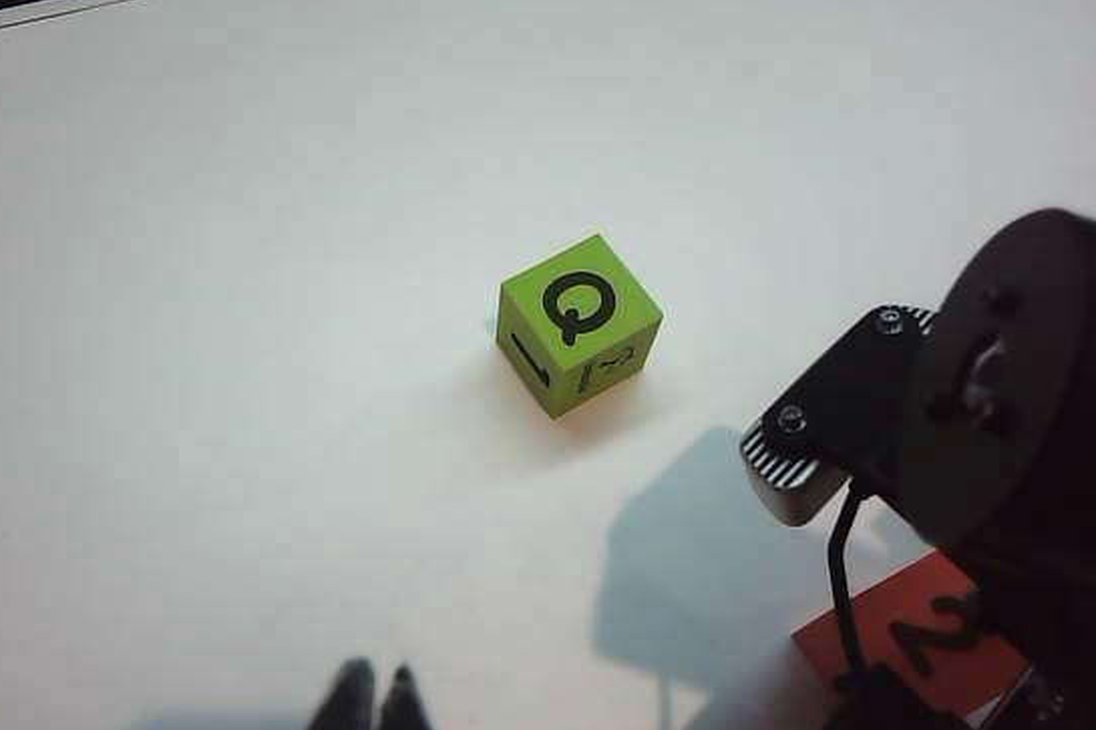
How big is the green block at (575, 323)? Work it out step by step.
Actual size ≈ 6.7 cm
Opposite edges: (512, 359), (640, 288)
Size in pixels = √((640 − 512)² + (359 − 288)²) = 146 px
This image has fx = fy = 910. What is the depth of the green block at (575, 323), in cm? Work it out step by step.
Distance from the camera = focal length × actual size / size in pixels = 910 × 6.7 / 146 = 41.8 cm
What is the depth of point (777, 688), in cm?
36.5
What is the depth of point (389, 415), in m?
0.42
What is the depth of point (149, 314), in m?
0.45
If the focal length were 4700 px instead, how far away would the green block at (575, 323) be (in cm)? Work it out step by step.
Distance from the camera = focal length × actual size / size in pixels = 4700 × 6.7 / 146 = 215.7 cm
